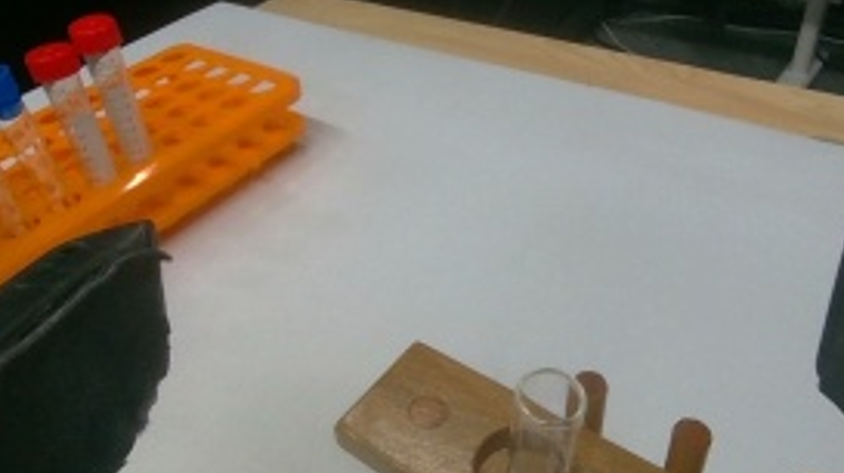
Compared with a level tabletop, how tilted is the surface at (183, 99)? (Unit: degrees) 2
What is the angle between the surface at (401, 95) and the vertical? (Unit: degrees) 90
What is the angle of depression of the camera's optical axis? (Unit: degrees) 40
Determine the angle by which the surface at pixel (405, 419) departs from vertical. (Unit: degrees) 90
